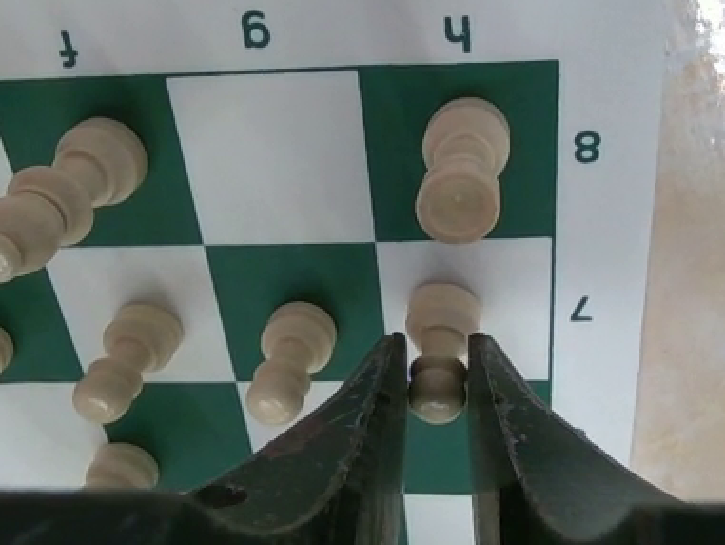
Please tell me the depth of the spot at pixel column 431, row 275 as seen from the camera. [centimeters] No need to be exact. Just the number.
16
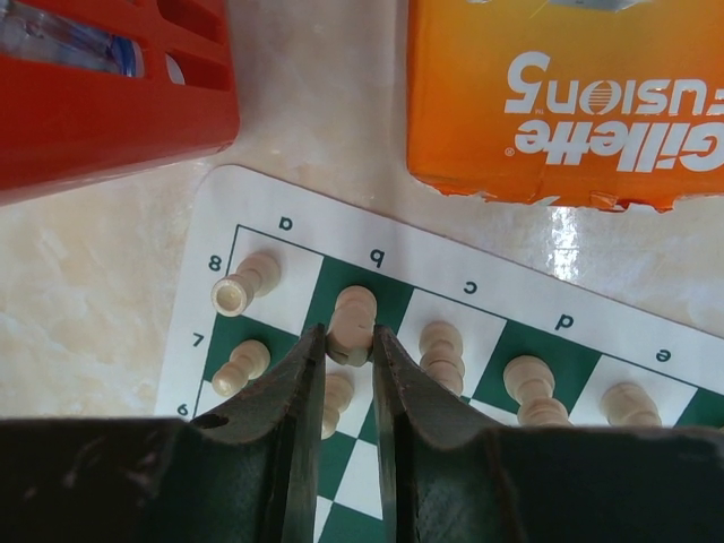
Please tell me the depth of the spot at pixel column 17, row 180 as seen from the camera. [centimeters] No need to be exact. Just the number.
6
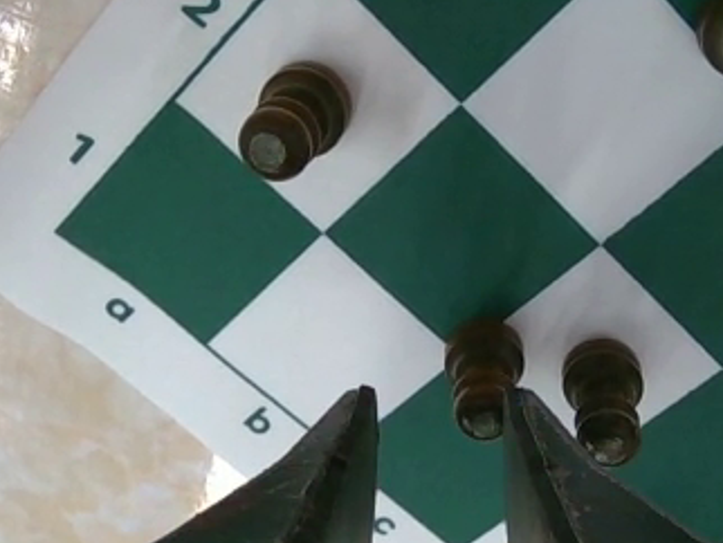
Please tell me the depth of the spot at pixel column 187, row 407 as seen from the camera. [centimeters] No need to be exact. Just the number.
20
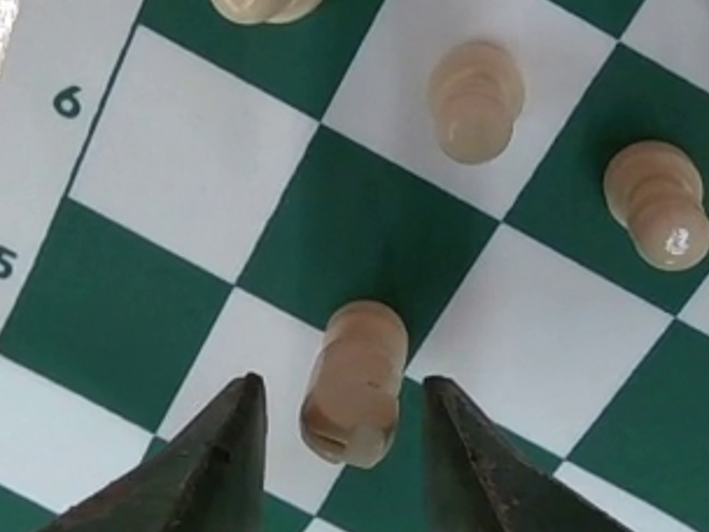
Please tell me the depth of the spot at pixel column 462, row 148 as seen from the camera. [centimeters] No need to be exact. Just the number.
13
